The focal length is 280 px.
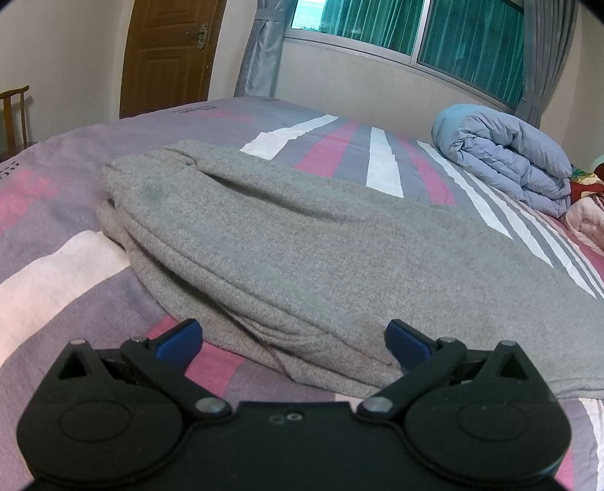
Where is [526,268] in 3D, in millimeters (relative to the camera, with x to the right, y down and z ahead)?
(276, 25, 266)

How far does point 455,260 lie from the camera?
0.751ft

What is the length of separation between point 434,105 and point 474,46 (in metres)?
0.566

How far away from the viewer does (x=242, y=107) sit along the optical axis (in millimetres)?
816

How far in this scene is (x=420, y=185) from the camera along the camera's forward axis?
0.457 metres

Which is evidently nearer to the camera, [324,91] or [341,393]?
[341,393]

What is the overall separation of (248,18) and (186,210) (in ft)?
5.992

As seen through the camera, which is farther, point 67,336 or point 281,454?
point 67,336

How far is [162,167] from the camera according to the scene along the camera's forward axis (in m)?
0.209

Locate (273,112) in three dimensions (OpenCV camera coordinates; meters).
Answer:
(-0.089, -0.418, 0.819)

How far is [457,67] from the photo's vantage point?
4.378 ft

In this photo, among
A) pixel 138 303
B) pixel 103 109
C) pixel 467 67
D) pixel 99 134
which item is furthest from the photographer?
pixel 103 109

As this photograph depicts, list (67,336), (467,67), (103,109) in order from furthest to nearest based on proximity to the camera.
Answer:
(103,109) > (467,67) > (67,336)

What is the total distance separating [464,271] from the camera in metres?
0.215

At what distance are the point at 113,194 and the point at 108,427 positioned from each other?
17.2 centimetres

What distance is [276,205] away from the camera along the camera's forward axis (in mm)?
232

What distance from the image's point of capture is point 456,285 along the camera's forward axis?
0.195 meters

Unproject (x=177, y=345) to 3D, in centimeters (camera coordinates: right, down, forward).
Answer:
(-5.1, 4.1, 10.3)

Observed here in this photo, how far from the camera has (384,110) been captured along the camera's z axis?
60.02 inches

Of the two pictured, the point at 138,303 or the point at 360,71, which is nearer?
the point at 138,303

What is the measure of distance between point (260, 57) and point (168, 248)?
63.99 inches

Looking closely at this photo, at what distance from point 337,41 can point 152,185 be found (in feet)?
5.670

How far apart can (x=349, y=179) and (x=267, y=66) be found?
1404 mm
